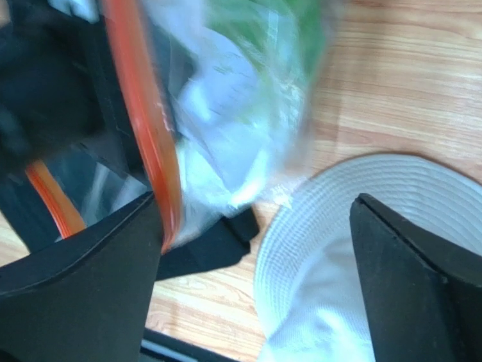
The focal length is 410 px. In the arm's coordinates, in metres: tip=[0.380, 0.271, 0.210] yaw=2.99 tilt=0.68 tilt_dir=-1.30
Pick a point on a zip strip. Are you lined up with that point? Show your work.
Zip strip: pixel (140, 105)
Where the gripper would land, going straight down: (335, 111)
Gap right in the picture ≈ -0.036 m
Gap up in the picture ≈ 0.035 m
Picture right, in the arm's axes = (cos(yaw), sin(yaw)) = (cos(2.99), sin(2.99)) = (-0.989, 0.151)
Picture up, in the arm's axes = (-sin(yaw), cos(yaw)) = (-0.151, -0.989)
Move = gap right × picture right + gap up × picture up = -0.036 × (-0.989, 0.151) + 0.035 × (-0.151, -0.989) = (0.030, -0.040) m
Target = tip + move = (0.380, 0.271) + (0.030, -0.040) = (0.410, 0.231) m
Length of the move = √(0.030² + (-0.040)²) = 0.050 m
Lined up (within 0.02 m)? 0.050 ≥ 0.02, so no
